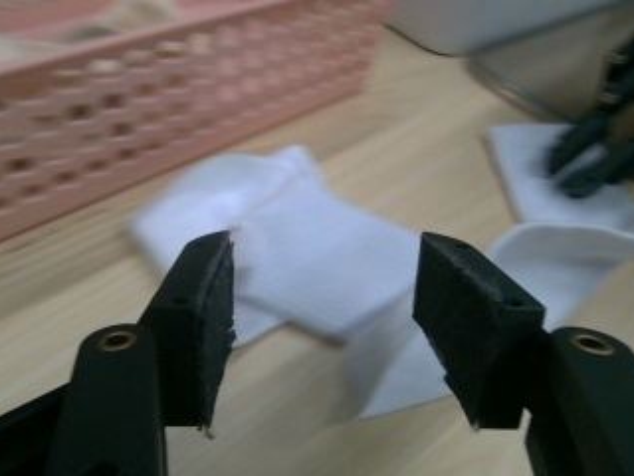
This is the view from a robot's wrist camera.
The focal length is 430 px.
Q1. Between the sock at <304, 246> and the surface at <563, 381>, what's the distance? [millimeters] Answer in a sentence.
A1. The estimated distance from the surface at <563, 381> to the sock at <304, 246> is 152 millimeters.

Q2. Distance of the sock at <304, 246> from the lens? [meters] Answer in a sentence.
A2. The sock at <304, 246> is at a depth of 0.210 meters.

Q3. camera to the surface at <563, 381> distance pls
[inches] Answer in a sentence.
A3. From the lens, the surface at <563, 381> is about 2.6 inches away.

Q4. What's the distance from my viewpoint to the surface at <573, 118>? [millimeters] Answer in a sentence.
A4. The surface at <573, 118> sits 324 millimeters from the camera.

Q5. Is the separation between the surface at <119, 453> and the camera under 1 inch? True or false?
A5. False

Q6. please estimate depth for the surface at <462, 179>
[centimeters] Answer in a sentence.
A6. The surface at <462, 179> lies at roughly 26.8 centimeters from the camera.

